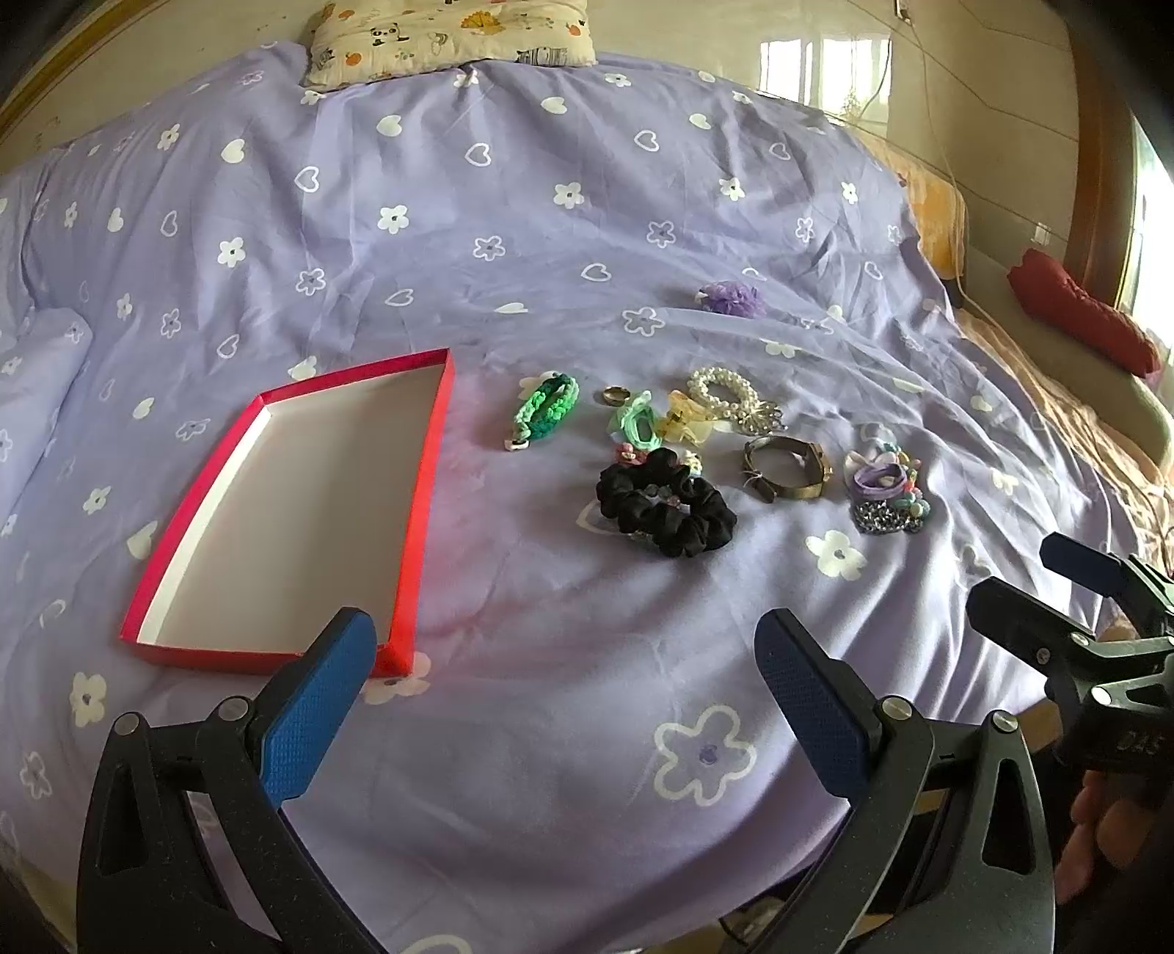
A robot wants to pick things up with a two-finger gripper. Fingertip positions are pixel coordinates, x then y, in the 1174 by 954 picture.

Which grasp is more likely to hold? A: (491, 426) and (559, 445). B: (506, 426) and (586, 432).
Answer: A

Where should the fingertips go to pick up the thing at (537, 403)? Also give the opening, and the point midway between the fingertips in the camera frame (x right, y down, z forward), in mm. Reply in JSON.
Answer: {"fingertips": [[517, 398], [592, 399]], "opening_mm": 60, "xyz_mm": [-9, -65, 349]}

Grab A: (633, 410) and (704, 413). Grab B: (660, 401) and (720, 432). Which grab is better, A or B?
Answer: B

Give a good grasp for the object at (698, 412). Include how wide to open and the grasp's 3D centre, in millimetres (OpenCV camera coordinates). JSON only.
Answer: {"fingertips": [[652, 416], [726, 426]], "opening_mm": 54, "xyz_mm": [88, -44, 313]}

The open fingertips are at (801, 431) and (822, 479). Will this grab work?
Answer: No

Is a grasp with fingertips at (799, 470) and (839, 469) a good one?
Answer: Yes

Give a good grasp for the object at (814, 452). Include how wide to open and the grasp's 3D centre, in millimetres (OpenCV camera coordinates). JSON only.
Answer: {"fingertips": [[798, 462], [835, 464]], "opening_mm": 29, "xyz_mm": [172, -13, 275]}

